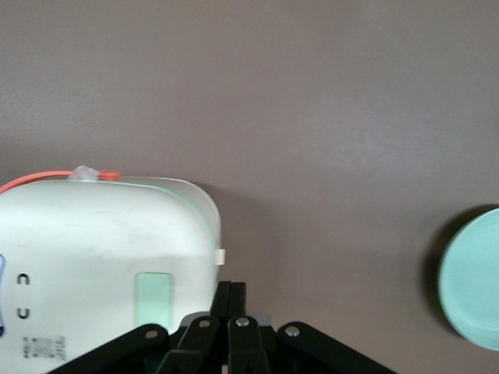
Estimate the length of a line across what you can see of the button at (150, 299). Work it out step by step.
True size: about 2.6 cm
Edges: (136, 299), (172, 300)
Size in pixels = sqrt((172 - 136)^2 + (300 - 299)^2) = 36 px
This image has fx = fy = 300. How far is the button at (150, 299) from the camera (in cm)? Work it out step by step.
Distance = focal length * true size / size in pixels = 300 * 2.6 / 36 = 21.7 cm
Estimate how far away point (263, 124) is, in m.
0.386
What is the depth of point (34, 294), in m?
0.208
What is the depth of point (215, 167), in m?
0.390
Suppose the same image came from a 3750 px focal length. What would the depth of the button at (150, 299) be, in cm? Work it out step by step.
Distance = focal length * true size / size in pixels = 3750 * 2.6 / 36 = 270.8 cm
